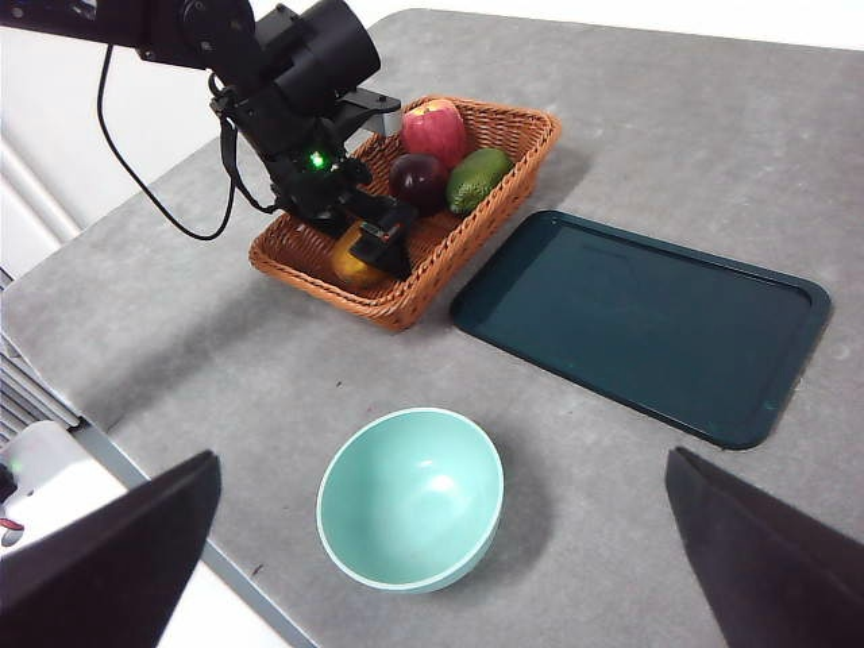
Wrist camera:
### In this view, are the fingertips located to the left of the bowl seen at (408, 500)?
no

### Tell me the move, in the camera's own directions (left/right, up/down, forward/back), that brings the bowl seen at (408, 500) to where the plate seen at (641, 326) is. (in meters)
0.182m to the right; 0.121m up; 0.060m forward

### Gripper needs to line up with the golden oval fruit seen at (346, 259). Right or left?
left

